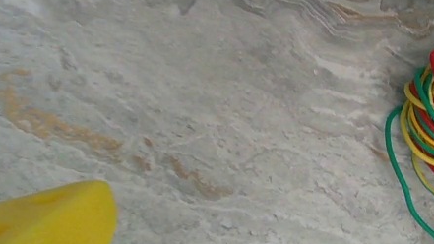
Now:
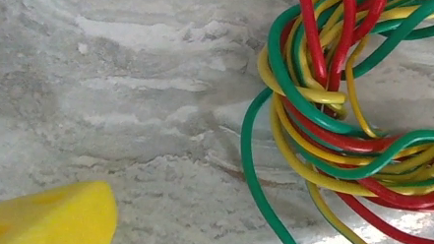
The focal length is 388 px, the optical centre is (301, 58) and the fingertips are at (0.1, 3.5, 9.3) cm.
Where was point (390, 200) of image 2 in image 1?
out of view
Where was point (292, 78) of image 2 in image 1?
[427, 99]
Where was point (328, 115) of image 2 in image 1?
out of view
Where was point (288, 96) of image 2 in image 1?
[425, 107]
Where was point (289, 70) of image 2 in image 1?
[426, 95]
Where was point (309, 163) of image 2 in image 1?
[421, 148]
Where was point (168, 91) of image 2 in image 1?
[350, 101]
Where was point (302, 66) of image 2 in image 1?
[430, 95]
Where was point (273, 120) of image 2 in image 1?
[402, 123]
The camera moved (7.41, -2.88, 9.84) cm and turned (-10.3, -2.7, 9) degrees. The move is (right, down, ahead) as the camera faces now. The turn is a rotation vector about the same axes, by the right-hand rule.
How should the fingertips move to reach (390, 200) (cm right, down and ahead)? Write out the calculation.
In image 1: out of view, so can't triangulate
Depth by eye ≈ 10.3 cm
Right of the camera = (x − centre x) × depth / focal length = (390 − 301) × 10.3 / 388 = 2.4 cm
Down from the camera = (y − centre y) × depth / focal length = (200 − 58) × 10.3 / 388 = 3.8 cm
From the fingertips = (right, down, depth) − fingertips = (2.4, 3.8, 10.3) − (0.1, 3.5, 9.3) = (2.3, 0.3, 1.0) cm
Between the fingers? maybe
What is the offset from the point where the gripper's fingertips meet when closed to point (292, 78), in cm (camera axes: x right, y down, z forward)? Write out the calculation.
In image 1: (427, 99)
Lens distortion: small
Without the rotation = (427, 99) rotated by (10.3, 2.7, -9) degrees = (447, 7)
Disparity in x = 447 − 292 = 155 px
Pixels from centre = 447 − 301 = 146 px
Depth = (focal length × move right − pixels from centre × move ahead) / disparity = (388 × 7.41 − 146 × 9.84) / 155 = (2875.08 − 1436.64) / 155 = 1438.44 / 155 = 9.3 cm
Right of the camera = (x − centre x) × depth / focal length = (292 − 301) × 9.3 / 388 = -0.2 cm
Down from the camera = (y − centre y) × depth / focal length = (78 − 58) × 9.3 / 388 = 0.5 cm
From the fingertips = (right, down, depth) − fingertips = (-0.2, 0.5, 9.3) − (0.1, 3.5, 9.3) = (-0.3, -3.0, 0.0) cm
Between the fingers? no
